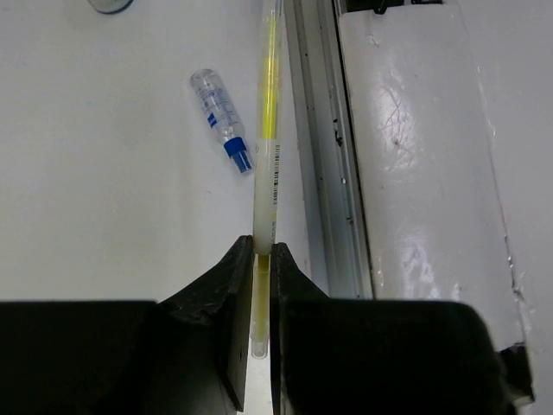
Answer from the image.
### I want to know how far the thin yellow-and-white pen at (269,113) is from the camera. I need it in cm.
13.3 cm

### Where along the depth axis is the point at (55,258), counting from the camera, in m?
0.400 m

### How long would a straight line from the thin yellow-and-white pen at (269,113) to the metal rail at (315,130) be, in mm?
283 mm

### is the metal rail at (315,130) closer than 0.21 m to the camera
no

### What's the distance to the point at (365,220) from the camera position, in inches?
15.3 in

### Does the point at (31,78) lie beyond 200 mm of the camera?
yes

